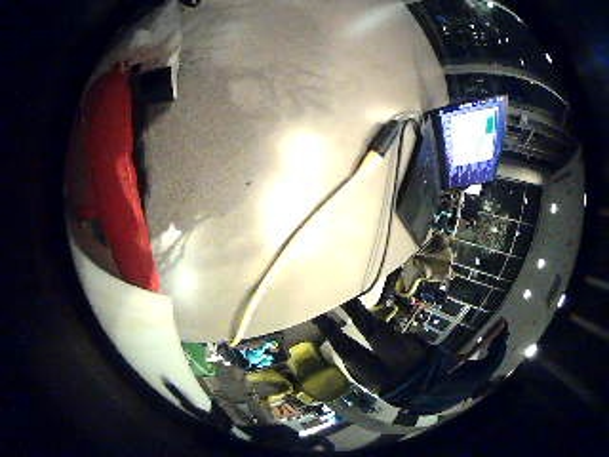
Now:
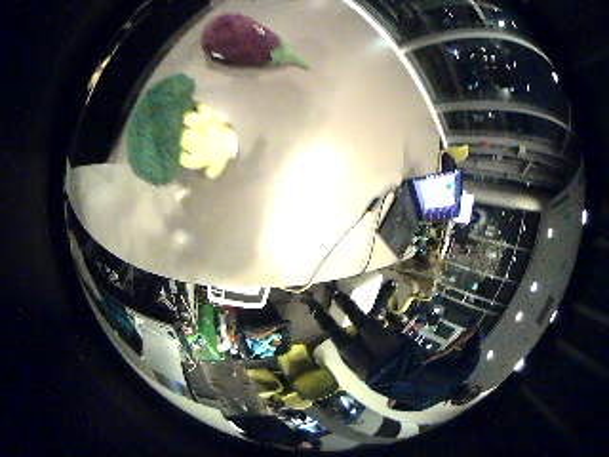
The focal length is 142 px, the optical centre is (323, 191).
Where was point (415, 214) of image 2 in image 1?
[440, 176]
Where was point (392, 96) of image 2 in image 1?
[377, 0]
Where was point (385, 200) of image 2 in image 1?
[404, 137]
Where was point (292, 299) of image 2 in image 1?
hidden
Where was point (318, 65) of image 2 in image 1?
out of view
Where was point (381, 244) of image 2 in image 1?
[400, 228]
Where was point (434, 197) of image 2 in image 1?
[467, 144]
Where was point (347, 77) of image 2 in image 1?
out of view
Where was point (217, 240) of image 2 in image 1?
out of view
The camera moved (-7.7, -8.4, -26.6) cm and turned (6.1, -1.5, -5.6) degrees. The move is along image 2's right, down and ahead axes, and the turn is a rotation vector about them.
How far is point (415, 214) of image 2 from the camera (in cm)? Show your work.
Match in image 1: (440, 176)
Lens distortion: too large to triangulate
Depth by eye ≈ 64.6 cm
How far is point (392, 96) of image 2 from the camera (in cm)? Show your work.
Match in image 1: (377, 0)
Lens distortion: too large to triangulate
Depth by eye ≈ 43.6 cm
